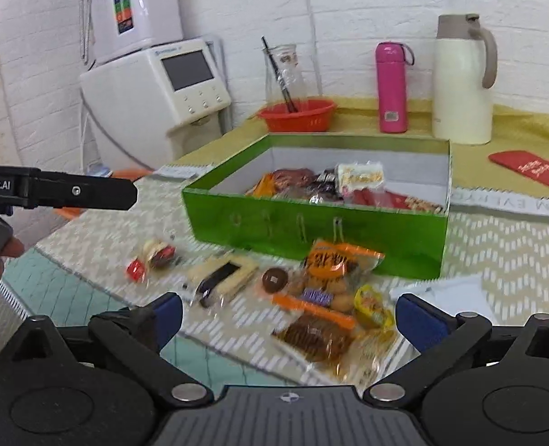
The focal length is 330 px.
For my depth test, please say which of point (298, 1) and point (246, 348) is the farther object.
point (298, 1)
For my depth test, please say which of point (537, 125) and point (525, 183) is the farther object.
point (537, 125)
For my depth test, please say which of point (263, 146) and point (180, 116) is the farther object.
point (180, 116)
